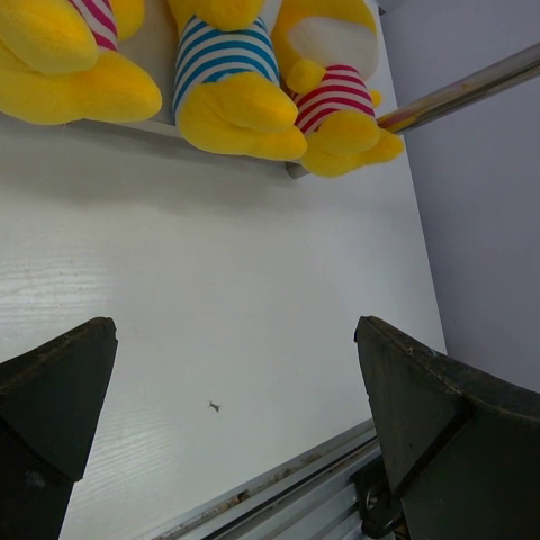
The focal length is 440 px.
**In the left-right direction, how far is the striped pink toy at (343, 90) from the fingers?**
8.5 cm right

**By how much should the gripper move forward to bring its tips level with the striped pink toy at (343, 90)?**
approx. 28.0 cm

